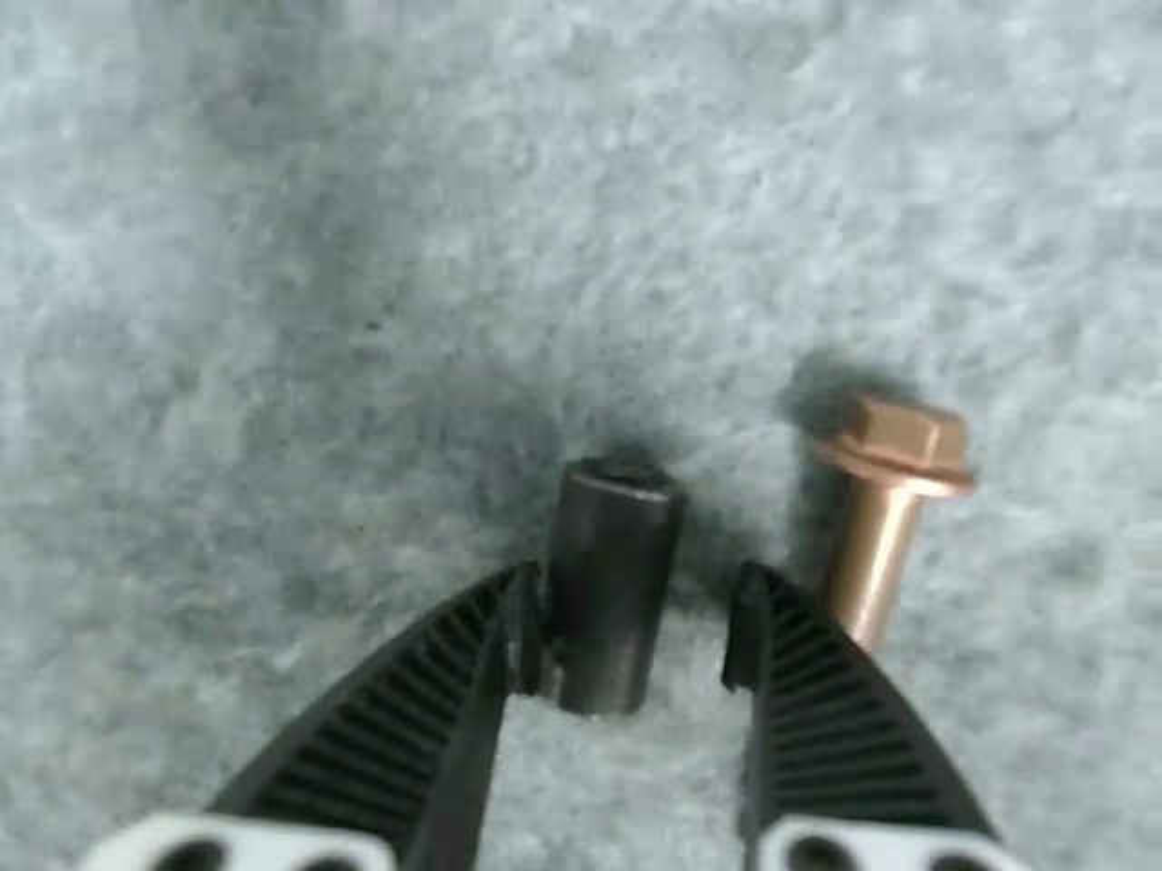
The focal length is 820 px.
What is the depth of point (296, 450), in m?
0.138
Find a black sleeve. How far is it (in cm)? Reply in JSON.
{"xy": [616, 565], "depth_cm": 11.0}
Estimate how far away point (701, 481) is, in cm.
12.4
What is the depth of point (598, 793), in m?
0.133
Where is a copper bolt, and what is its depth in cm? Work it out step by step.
Position in the image: (881, 510)
Opposite edges: (824, 576), (927, 407)
Apparent size = √((927 - 824)² + (576 - 407)²) = 198 px
True size ≈ 2.8 cm
Distance = focal length × true size / apparent size = 820 × 2.8 / 198 = 11.6 cm
